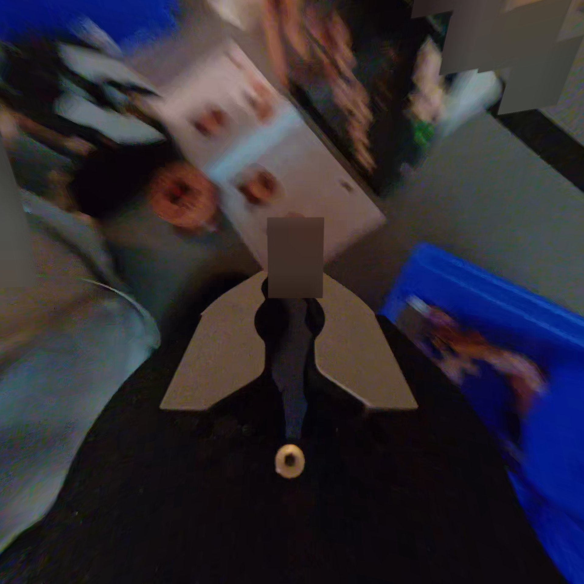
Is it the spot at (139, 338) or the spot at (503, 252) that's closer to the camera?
The spot at (503, 252)

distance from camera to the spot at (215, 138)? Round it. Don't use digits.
Fifteen inches

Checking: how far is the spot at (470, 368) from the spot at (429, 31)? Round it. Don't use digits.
Twelve inches

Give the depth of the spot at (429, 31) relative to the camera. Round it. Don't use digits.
Six inches

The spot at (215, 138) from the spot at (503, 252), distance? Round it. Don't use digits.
Seventeen inches

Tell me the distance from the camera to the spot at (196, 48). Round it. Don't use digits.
Seventeen inches

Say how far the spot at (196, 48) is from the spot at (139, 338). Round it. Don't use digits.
Twenty inches

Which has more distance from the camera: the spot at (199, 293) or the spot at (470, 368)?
The spot at (199, 293)

